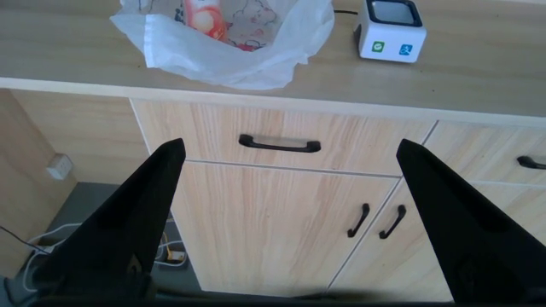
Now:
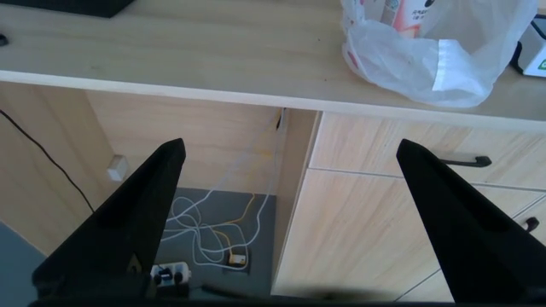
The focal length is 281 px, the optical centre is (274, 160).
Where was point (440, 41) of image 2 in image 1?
[149, 16]
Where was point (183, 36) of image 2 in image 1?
[21, 27]
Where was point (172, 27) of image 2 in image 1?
[16, 19]
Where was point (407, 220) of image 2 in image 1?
[281, 211]
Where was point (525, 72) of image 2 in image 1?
[362, 55]
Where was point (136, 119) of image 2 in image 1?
[65, 117]
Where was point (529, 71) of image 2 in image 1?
[364, 53]
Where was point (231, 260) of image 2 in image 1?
[170, 257]
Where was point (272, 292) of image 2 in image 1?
[202, 288]
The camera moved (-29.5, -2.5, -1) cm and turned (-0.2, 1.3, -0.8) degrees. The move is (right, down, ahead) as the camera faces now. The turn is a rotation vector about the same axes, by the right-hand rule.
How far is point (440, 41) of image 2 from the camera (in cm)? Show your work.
In image 1: (149, 16)
Lens distortion: small
Corrected for the turn = (149, 16) rotated by (0.2, -1.3, 0.8) degrees = (143, 11)
Disparity in x = 143 - 440 = -297 px
Pixels from centre = 143 - 274 = -131 px
Depth = (focal length * move right - pixels from centre * move ahead) / disparity = (281 * (-29.5) - (-131) * (-1)) / (-297) = (-8289.5 - 131) / (-297) = -8420.5 / (-297) = 28.4 cm
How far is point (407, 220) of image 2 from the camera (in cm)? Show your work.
In image 1: (281, 211)
Lens distortion: small
Corrected for the turn = (281, 211) rotated by (0.2, -1.3, 0.8) degrees = (274, 210)
Disparity in x = 274 - 407 = -133 px
Pixels from centre = 274 - 274 = 0 px
Depth = (focal length * move right - pixels from centre * move ahead) / disparity = (281 * (-29.5) - 0 * (-1)) / (-133) = (-8289.5 - 0) / (-133) = -8289.5 / (-133) = 62.3 cm
